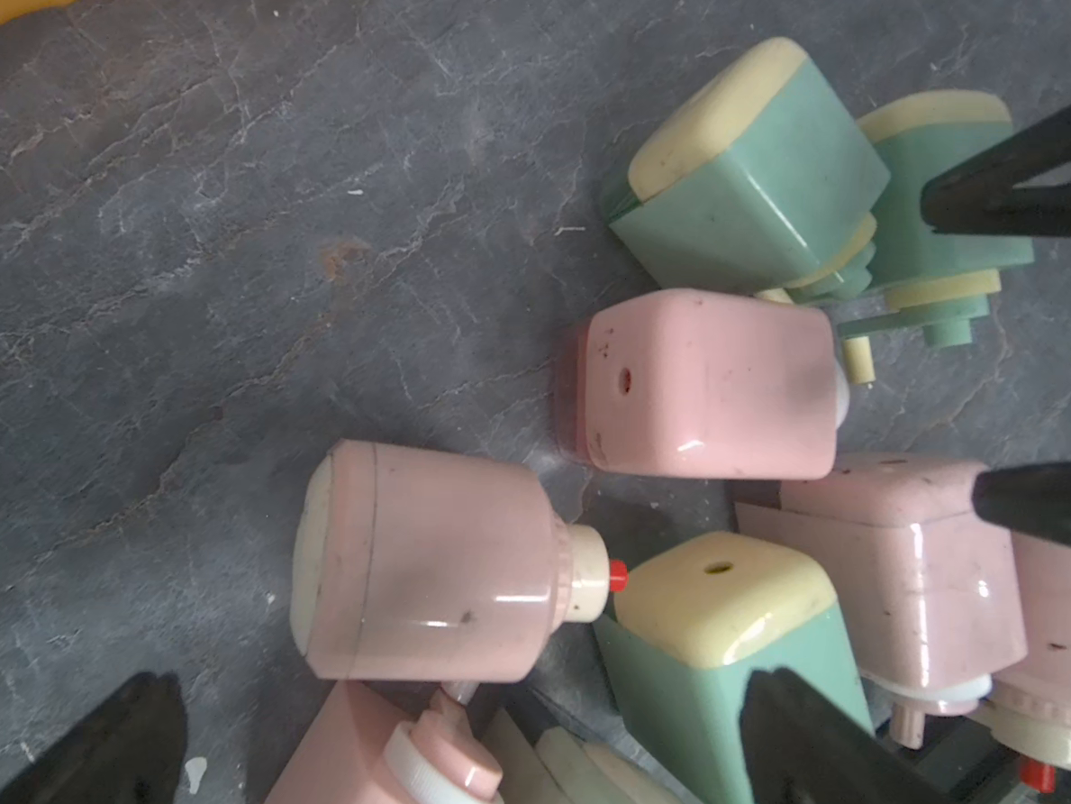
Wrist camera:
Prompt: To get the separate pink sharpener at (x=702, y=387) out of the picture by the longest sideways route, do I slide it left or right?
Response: Left.

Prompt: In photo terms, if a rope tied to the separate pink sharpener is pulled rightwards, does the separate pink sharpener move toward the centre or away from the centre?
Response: Away from the centre.

